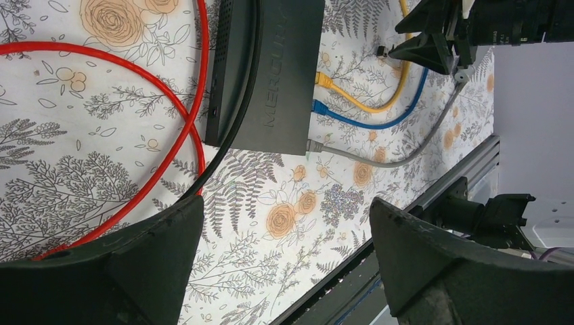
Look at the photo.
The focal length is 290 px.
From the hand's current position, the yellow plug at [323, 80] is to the right.
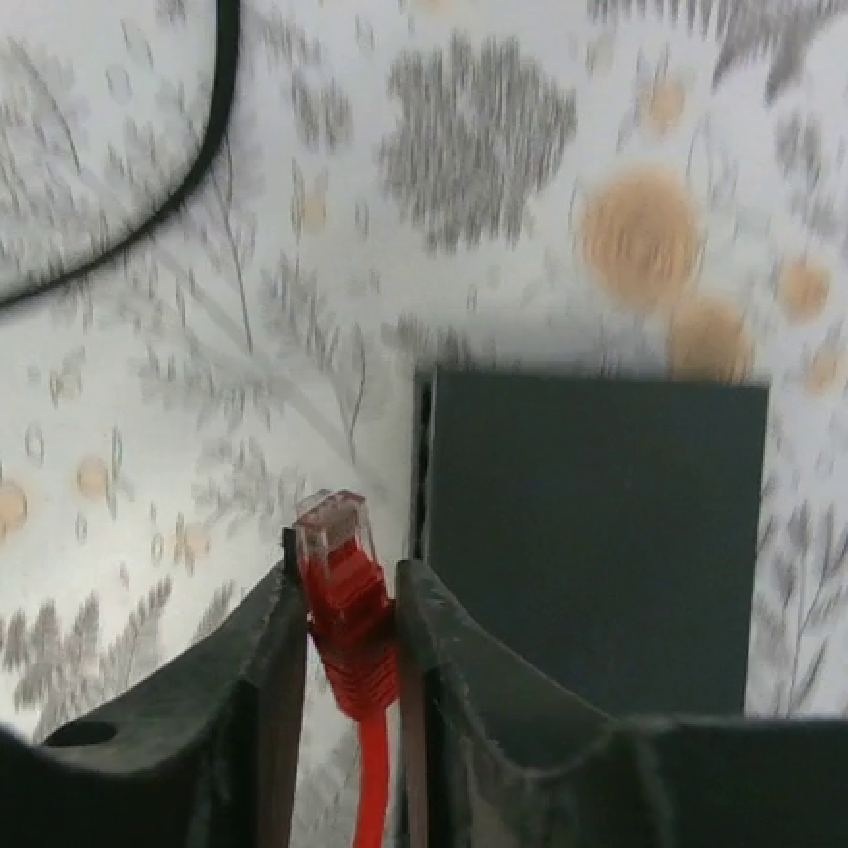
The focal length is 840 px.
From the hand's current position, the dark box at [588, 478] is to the right.
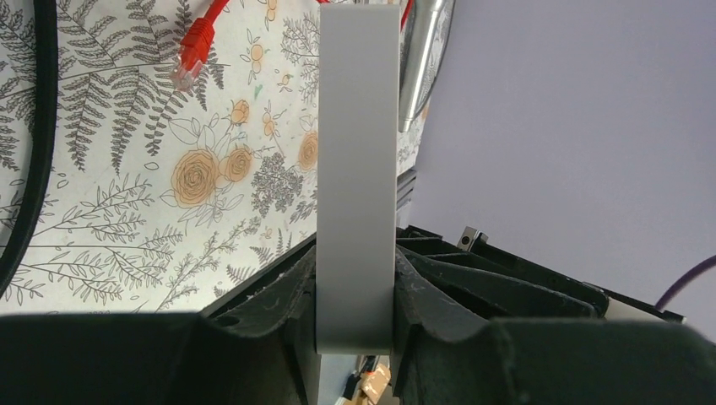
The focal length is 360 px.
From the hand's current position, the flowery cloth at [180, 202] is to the left.
